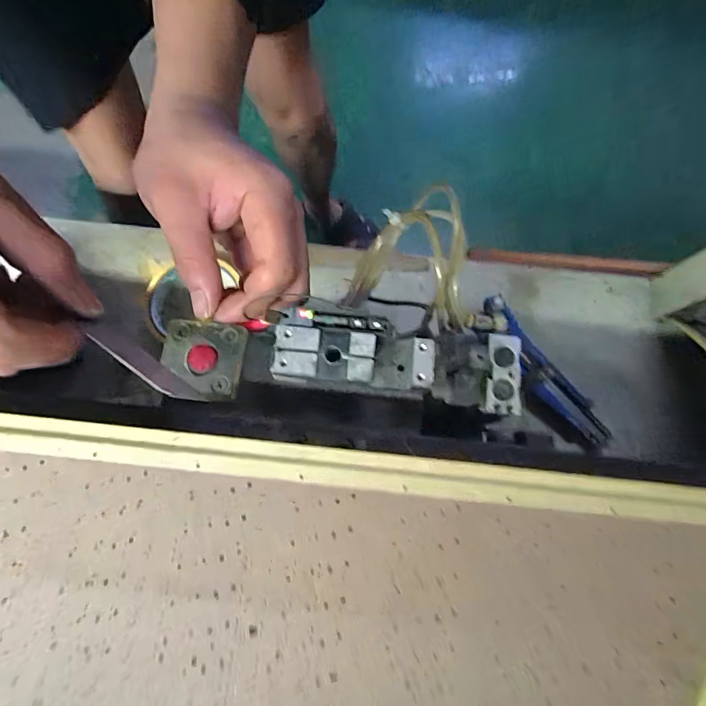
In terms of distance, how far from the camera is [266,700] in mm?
150

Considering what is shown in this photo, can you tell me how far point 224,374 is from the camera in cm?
21.1

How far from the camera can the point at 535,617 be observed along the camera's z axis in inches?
6.31

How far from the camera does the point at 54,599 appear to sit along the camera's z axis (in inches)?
6.14

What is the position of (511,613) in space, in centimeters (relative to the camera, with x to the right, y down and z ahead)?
(6.4, 10.4, 16.1)

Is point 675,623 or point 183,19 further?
point 183,19

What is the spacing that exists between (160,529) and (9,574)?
5.9 centimetres

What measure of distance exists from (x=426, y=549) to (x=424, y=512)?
1.4cm

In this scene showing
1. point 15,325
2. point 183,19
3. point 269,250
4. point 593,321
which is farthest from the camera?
point 593,321

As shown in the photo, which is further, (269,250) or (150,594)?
(269,250)

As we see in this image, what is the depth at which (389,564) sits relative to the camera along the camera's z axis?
0.529 ft

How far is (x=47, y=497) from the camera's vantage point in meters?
0.165

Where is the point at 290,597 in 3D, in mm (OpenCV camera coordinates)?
(-24, 96, 158)

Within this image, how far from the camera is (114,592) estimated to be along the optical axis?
15.7 cm

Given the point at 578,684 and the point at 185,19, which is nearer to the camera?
the point at 578,684

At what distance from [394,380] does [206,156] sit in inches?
6.00

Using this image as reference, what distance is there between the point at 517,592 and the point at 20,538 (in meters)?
0.200

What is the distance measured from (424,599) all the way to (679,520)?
0.364 feet

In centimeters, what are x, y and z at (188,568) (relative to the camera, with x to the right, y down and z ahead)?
(-6.5, 8.5, 16.0)

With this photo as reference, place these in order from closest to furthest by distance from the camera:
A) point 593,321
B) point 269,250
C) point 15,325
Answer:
point 15,325 → point 269,250 → point 593,321

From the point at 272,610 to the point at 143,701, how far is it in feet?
0.181

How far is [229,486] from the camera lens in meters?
0.167

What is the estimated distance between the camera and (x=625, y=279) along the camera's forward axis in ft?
1.290
